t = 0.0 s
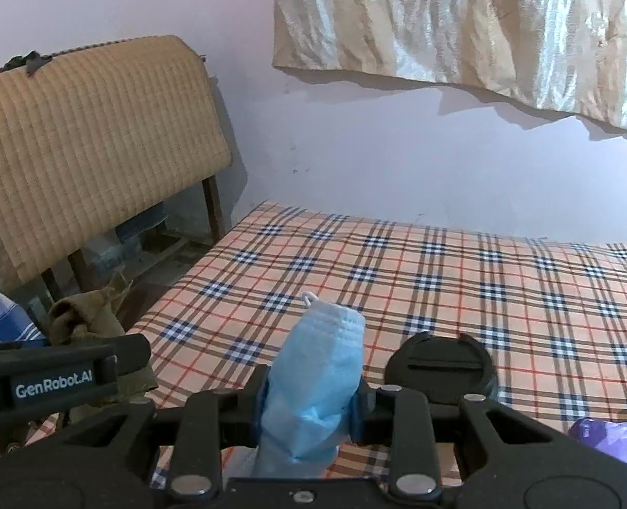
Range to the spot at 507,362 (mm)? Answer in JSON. {"result_mm": 378}
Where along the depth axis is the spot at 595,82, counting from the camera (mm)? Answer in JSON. {"result_mm": 713}
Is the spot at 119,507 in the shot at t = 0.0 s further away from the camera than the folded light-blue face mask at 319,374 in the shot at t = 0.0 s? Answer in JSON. {"result": false}
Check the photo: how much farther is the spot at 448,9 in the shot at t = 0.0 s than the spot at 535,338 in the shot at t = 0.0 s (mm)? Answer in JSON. {"result_mm": 379}
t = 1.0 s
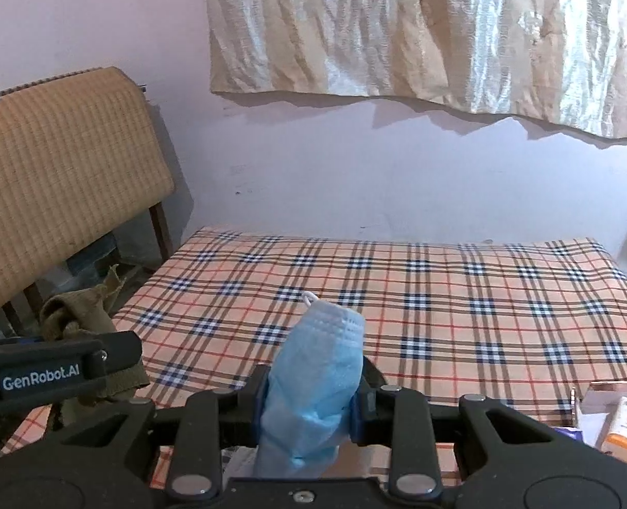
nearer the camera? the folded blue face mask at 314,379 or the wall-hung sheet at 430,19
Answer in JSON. {"result": "folded blue face mask"}
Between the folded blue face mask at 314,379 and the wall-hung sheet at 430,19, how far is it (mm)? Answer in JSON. {"result_mm": 1010}
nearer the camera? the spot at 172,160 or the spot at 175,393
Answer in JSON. {"result": "spot at 175,393"}
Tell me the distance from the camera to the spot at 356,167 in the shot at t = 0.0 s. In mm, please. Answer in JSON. {"result_mm": 1128}
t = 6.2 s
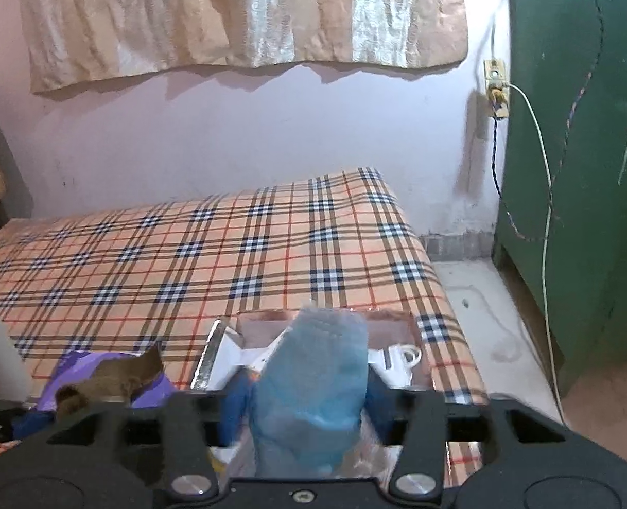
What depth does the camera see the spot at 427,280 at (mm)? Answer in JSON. {"result_mm": 433}
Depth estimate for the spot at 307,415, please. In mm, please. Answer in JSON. {"result_mm": 94}
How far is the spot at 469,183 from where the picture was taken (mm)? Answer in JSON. {"result_mm": 1100}
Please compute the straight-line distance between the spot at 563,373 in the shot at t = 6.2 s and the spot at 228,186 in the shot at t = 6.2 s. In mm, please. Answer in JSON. {"result_mm": 1043}
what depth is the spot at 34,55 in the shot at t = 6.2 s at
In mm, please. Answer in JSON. {"result_mm": 799}
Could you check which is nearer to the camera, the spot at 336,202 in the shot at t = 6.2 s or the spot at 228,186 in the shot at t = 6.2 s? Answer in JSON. {"result": "spot at 336,202 in the shot at t = 6.2 s"}
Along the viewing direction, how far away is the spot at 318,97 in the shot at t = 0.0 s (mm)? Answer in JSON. {"result_mm": 1064}
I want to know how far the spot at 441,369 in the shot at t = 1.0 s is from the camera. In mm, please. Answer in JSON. {"result_mm": 415}
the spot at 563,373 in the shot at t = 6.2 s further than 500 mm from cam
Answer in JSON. {"result": true}
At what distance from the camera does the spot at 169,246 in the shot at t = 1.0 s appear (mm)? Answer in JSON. {"result_mm": 1273}
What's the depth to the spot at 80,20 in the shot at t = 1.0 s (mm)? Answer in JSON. {"result_mm": 1044}
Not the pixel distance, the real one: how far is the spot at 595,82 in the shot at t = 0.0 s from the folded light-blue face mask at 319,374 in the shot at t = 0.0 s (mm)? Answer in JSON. {"result_mm": 1073}
